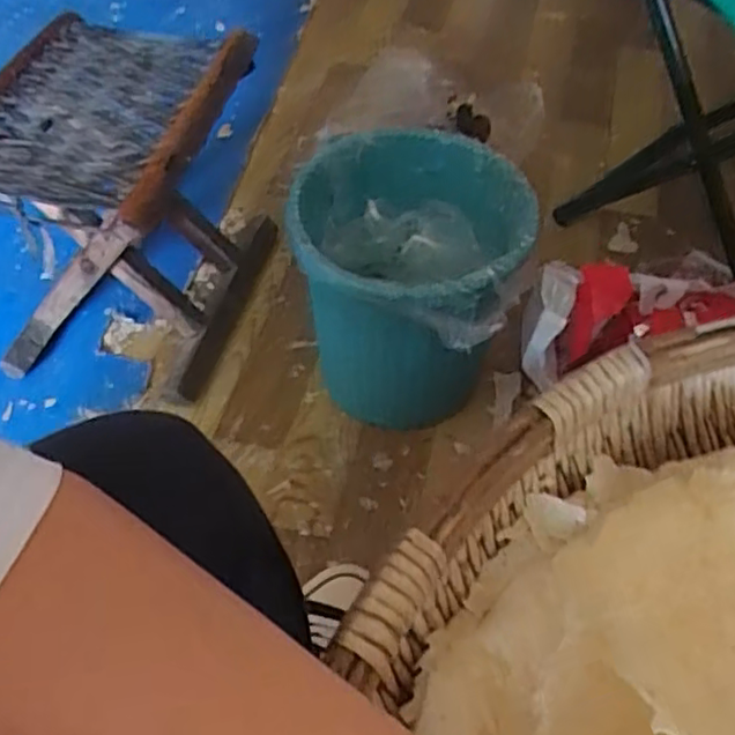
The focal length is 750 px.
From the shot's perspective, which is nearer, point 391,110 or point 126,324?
point 126,324

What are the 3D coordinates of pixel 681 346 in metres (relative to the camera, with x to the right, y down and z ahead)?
(0.176, -0.012, 0.422)

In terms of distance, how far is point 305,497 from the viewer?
899mm

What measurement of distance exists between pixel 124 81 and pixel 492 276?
0.512m

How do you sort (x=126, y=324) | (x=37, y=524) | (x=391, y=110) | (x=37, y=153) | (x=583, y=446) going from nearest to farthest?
(x=37, y=524), (x=583, y=446), (x=37, y=153), (x=126, y=324), (x=391, y=110)

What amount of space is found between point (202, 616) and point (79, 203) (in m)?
0.604

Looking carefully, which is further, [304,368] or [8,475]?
[304,368]

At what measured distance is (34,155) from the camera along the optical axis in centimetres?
80.1

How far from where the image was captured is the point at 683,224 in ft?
3.787

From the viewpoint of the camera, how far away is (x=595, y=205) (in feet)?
3.697

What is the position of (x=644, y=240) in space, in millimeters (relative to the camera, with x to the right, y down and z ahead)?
(431, -197, 1170)

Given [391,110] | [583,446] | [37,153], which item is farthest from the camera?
[391,110]

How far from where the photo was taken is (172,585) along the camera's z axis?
255 millimetres

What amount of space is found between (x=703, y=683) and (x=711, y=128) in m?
0.934

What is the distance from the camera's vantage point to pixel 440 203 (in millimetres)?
863

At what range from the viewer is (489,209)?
84.9cm

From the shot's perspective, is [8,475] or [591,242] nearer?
[8,475]

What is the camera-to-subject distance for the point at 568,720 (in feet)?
1.228

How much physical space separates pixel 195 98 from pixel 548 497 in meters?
0.621

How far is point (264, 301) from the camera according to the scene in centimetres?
108.4

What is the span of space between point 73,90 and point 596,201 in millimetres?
733

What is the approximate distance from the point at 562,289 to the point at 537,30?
0.819 meters

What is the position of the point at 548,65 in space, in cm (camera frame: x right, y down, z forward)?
(33.4, -55.8, 138.9)
